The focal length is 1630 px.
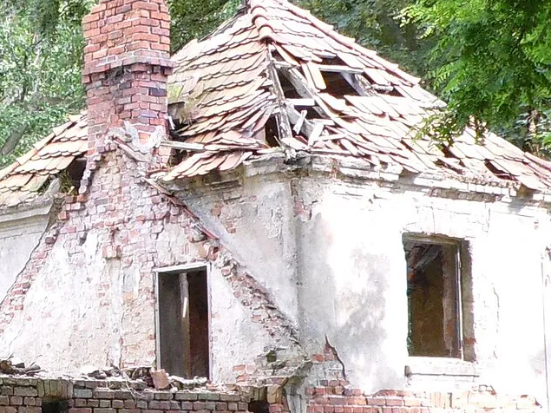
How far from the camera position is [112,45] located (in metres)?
17.8

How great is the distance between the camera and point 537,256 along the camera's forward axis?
18550 millimetres

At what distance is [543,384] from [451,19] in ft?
19.9

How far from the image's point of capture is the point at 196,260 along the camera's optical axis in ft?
55.4

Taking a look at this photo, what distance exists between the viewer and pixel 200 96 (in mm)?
18479

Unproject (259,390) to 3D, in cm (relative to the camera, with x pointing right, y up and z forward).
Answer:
(-16, -178, 1583)

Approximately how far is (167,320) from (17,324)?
7.27 feet

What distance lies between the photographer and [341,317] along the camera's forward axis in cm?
1636

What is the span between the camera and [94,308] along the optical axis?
58.7 feet

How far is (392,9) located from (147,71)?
670 cm

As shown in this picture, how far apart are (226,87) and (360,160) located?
242 cm

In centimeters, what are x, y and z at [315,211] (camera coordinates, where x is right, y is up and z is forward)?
(40, -5, 1635)

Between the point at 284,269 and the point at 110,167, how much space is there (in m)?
2.61

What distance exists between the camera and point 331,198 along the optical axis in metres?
16.5

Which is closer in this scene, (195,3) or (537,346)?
(537,346)

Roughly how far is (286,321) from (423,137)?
341cm

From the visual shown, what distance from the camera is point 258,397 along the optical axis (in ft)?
51.9

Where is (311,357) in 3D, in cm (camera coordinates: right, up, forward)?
(35, -149, 1609)

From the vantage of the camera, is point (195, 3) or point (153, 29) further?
point (195, 3)

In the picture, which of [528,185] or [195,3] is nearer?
[528,185]

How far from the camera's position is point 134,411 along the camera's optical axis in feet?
48.5
